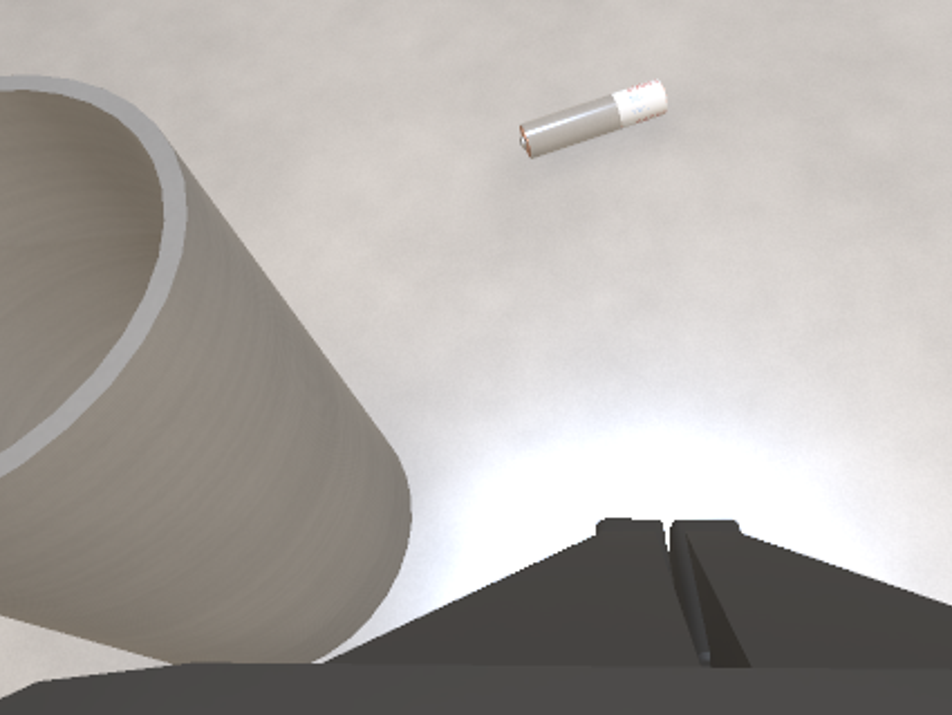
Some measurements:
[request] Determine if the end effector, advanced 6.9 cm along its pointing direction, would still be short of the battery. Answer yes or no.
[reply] yes
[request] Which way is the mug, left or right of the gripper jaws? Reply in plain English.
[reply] I'm going with left.
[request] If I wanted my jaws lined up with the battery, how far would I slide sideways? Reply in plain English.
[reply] Just about 0.9 cm to the left.
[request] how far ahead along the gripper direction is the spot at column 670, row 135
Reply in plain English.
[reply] Close to 16.9 cm.
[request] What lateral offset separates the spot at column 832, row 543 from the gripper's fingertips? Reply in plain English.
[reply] It's 4.7 cm to the right.
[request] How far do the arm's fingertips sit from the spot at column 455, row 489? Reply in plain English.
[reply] 10.4 cm, roughly.
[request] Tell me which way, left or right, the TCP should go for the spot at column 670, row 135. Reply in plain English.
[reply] Right, I think.
